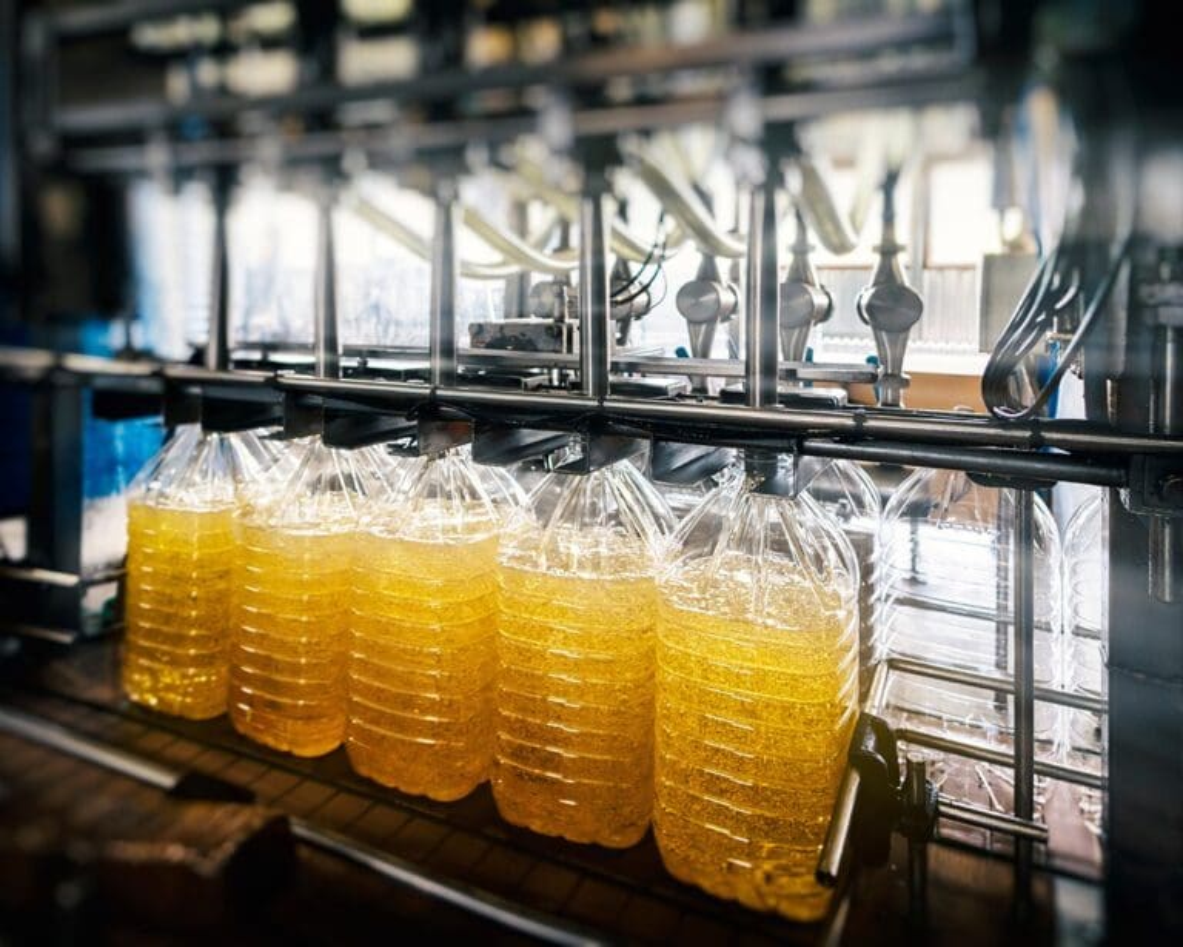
Operator: I'd like the distance from the camera to the steel rod at x=1023, y=681. Use inches.
Robot: 32.5in
Operator: Which is closest to the camera between the spot at x=159, y=136 and the black clamp at x=886, y=793?
Robot: The spot at x=159, y=136
Operator: The oil-filled bottle at x=755, y=693 — depth? Use inches.
Robot: 32.1in
Operator: How far does the spot at x=726, y=615 lie from the point of view of this shot? Use inches.
Robot: 32.7in
Operator: what is distance of the spot at x=526, y=410 to the camera
Use inches.
Robot: 33.1in
Operator: Quick check: how far is the black clamp at x=886, y=793 from the oil-filled bottle at x=755, y=693? Use inches.
Robot: 4.7in
Operator: How far would I have to move to get from the spot at x=683, y=585 to the steel rod at x=1023, y=681 in a straight line? Use inches.
Robot: 10.8in
